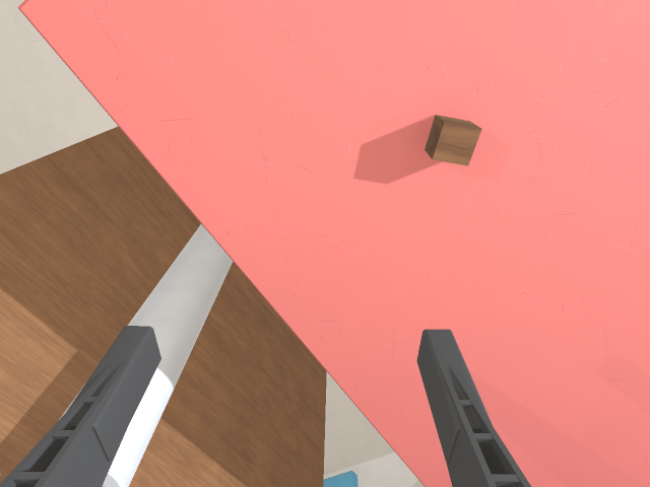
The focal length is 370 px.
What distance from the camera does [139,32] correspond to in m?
0.182

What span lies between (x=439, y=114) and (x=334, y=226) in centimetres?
8.6

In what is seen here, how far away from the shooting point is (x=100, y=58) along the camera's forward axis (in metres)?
0.188

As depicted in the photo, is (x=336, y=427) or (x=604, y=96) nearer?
(x=604, y=96)

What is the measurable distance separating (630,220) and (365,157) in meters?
0.164

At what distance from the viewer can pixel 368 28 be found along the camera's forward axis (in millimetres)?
179

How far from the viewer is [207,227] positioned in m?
0.233

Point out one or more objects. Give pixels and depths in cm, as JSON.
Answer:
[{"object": "cube", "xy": [452, 140], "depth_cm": 18.4}]

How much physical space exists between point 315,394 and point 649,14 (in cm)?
100.2

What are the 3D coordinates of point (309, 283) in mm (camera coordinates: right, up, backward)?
(-11, -27, -252)

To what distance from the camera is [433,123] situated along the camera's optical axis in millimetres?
198

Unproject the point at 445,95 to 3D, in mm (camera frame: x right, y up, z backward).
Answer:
(62, 76, -192)

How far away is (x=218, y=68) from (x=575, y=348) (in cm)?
30.1

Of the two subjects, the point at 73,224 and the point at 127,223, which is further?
the point at 127,223

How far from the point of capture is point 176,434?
22.55 inches

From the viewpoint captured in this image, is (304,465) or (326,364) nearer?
(326,364)

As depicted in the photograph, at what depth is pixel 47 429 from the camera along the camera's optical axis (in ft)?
1.400

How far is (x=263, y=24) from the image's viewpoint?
0.587 feet
